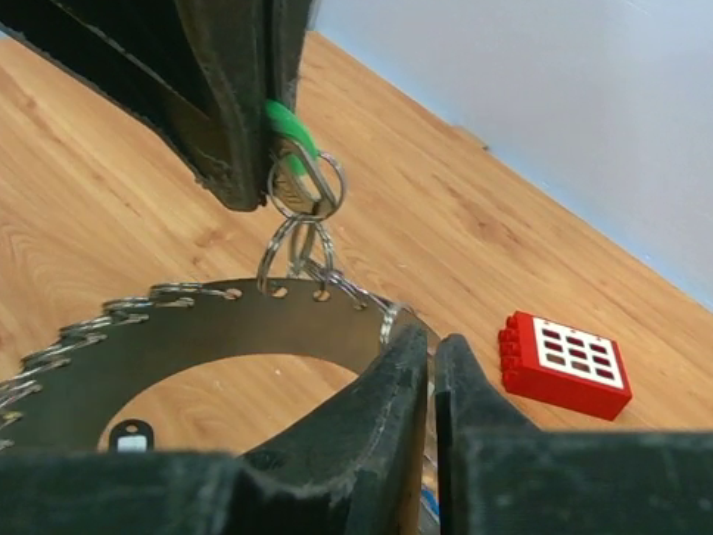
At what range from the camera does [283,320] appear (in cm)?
18.3

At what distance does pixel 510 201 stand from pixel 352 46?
361 mm

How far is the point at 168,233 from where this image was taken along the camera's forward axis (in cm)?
50.5

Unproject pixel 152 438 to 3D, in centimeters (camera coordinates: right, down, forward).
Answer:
(-11.0, 9.4, 36.9)

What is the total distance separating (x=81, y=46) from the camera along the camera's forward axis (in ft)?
0.47

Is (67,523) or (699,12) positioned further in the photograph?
(699,12)

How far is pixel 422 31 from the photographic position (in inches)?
32.83

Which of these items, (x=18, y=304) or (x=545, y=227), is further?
(x=545, y=227)

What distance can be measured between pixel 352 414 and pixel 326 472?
0.02 m

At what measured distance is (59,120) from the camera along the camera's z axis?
57.5 cm

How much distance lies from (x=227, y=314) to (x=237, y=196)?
35 millimetres

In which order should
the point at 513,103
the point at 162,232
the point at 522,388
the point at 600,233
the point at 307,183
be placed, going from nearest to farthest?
the point at 307,183, the point at 522,388, the point at 162,232, the point at 600,233, the point at 513,103

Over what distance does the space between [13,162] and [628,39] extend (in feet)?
1.96

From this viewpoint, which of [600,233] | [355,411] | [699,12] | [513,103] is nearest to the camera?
[355,411]

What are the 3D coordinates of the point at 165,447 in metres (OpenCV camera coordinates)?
(-0.103, 0.099, 0.370)

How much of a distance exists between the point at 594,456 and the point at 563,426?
1.544 ft

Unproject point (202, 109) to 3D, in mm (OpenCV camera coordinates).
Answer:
(-33, -34, 144)

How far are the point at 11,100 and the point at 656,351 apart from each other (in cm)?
61.8

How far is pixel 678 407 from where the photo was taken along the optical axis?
522 millimetres

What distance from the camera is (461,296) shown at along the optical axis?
553mm

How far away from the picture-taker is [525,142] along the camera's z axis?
776 mm

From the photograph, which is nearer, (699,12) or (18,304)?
(18,304)

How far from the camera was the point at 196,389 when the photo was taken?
1.328 ft
